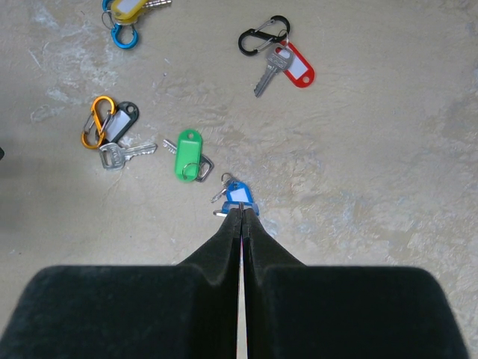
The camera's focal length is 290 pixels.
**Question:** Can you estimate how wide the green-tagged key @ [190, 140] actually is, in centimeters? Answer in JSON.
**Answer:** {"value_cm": 2}

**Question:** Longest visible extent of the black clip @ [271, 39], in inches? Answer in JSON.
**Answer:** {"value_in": 2}

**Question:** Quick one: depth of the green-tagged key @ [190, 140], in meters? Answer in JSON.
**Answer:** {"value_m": 0.27}

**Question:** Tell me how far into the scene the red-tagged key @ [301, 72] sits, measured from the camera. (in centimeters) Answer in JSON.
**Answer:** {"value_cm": 27}

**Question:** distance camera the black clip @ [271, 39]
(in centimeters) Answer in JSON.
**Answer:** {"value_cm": 27}

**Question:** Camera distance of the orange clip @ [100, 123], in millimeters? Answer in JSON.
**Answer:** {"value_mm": 270}

